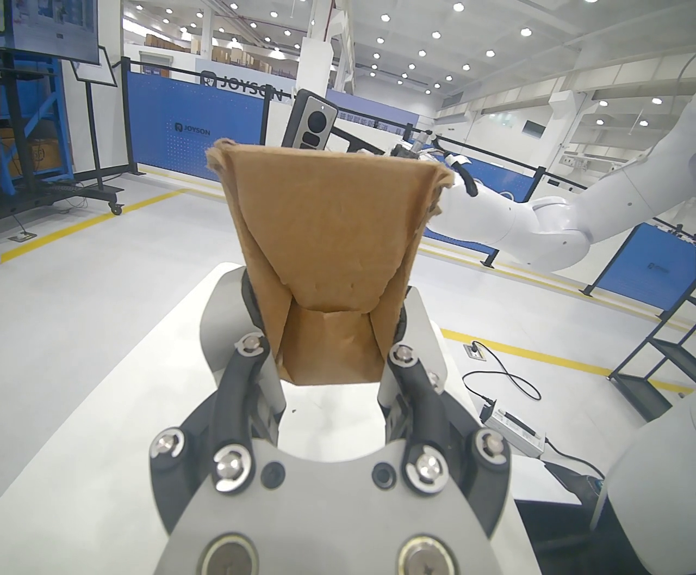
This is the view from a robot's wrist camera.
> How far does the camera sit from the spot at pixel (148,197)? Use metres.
Roughly 2.43 metres.
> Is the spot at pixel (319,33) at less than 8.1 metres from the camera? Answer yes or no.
yes
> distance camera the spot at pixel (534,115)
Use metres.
Roughly 4.38 metres.
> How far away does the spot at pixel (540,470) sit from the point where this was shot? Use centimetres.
Roughly 65 centimetres from the viewpoint.
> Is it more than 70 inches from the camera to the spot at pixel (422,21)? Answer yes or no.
yes
